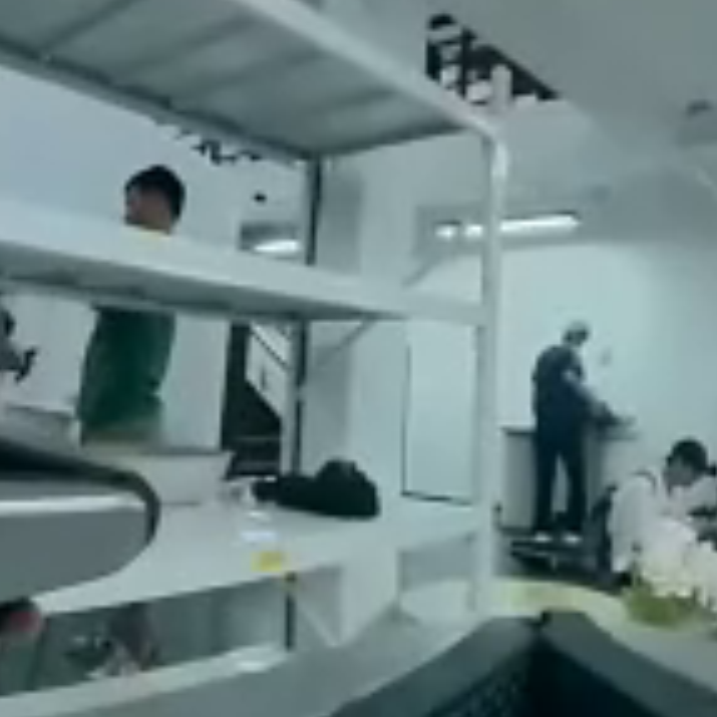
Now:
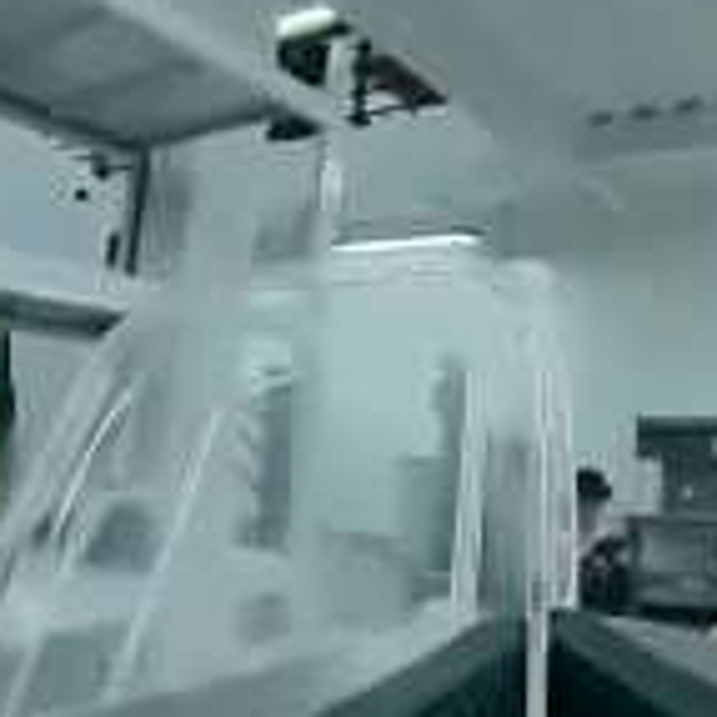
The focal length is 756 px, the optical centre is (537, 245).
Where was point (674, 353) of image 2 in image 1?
out of view
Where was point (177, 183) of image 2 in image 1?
[351, 184]
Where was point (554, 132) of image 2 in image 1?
[655, 122]
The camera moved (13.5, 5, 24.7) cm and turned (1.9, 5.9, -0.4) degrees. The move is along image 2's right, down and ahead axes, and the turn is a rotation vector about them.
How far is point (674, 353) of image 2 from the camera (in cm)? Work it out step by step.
In image 1: out of view, so can't triangulate
Estimated depth ≈ 475.2 cm
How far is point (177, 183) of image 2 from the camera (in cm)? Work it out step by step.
In image 1: (351, 184)
Lens distortion: too large to triangulate
Estimated depth ≈ 163.7 cm
